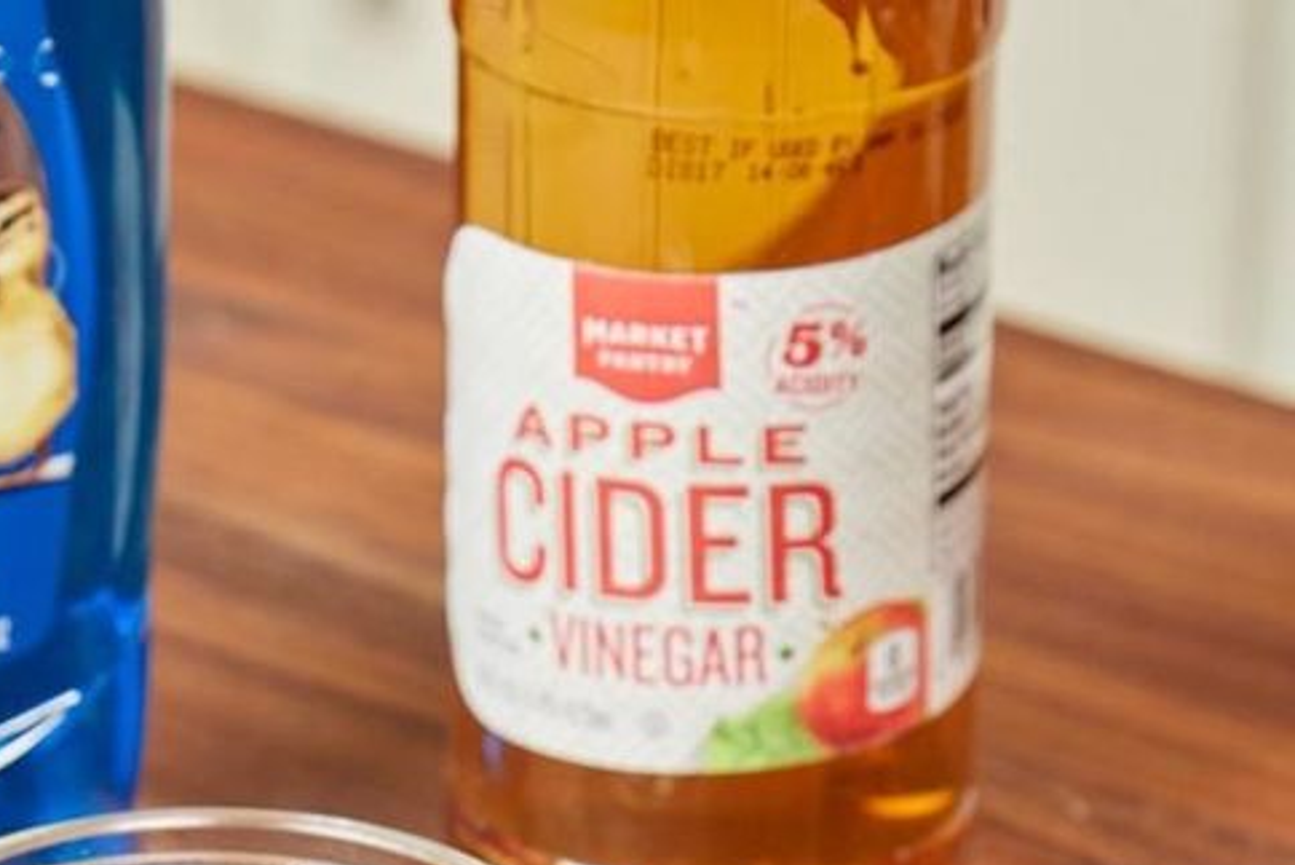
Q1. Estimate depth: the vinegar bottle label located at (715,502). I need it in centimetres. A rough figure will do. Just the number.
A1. 78

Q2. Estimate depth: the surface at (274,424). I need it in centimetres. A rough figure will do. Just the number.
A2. 99

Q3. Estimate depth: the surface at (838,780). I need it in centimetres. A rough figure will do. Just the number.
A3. 81

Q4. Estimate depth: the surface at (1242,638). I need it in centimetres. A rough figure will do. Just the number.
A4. 92

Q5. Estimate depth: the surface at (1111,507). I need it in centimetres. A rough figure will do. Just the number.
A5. 96

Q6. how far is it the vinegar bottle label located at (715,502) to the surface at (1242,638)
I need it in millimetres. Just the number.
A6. 160

